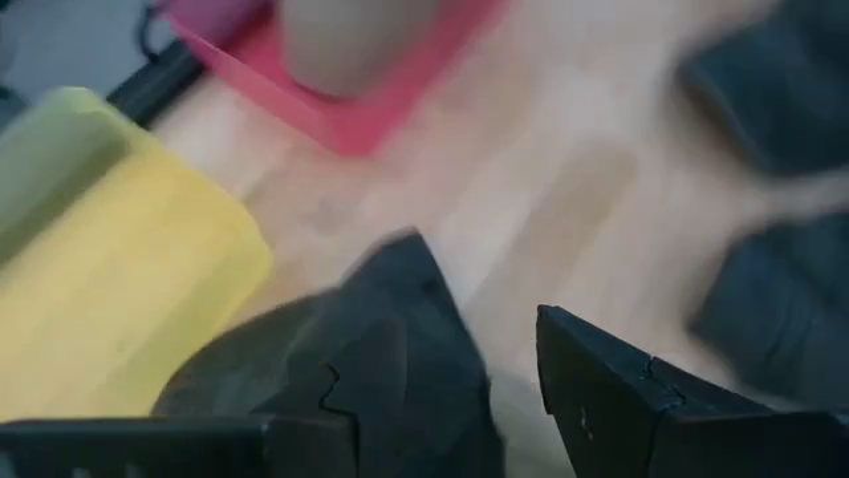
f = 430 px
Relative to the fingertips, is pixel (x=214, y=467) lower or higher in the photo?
lower
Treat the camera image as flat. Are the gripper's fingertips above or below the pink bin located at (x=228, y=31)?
below
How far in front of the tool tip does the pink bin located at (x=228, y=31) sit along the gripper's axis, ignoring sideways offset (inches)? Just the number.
12.3
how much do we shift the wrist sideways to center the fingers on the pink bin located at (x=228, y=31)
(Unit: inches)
7.2 left
